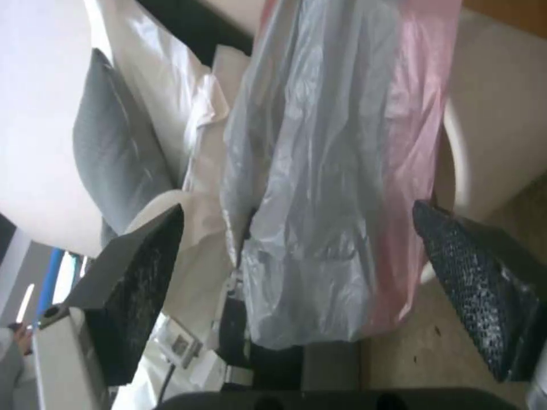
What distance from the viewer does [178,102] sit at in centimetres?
72.0

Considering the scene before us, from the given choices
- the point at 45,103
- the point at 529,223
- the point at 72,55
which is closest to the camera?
the point at 529,223

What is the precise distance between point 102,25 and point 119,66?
0.246ft

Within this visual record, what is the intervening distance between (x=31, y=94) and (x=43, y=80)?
0.102m

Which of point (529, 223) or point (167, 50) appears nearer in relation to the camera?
point (529, 223)

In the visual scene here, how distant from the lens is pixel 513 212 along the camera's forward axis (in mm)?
493

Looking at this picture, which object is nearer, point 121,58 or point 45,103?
point 121,58

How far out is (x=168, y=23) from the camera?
743mm

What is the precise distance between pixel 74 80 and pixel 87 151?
358 mm

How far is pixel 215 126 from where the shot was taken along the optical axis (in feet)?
2.260

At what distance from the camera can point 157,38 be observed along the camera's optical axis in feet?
2.253

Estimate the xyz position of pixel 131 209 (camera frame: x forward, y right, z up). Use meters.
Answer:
(0.675, -0.347, -0.009)

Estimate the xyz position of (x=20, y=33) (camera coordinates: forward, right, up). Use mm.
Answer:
(808, -741, 377)

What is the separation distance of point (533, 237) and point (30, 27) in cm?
125.3

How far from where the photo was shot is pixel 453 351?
54.2 cm

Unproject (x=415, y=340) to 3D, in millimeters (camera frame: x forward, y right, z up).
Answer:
(618, 317, -228)

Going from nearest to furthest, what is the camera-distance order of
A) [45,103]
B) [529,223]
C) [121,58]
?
[529,223] → [121,58] → [45,103]

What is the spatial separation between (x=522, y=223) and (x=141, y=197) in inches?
30.72

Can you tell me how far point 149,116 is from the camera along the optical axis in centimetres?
73.5

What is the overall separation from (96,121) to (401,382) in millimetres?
849

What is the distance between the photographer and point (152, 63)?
0.703m

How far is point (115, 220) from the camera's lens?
0.700m

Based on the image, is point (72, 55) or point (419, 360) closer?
point (419, 360)
